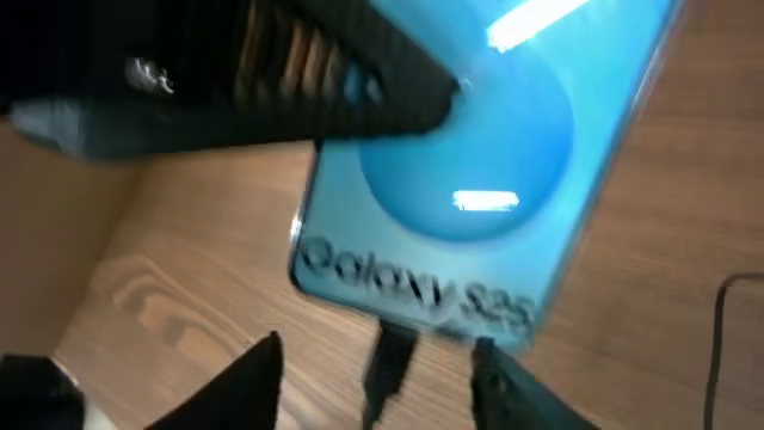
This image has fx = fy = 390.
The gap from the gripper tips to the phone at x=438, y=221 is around 4 cm.
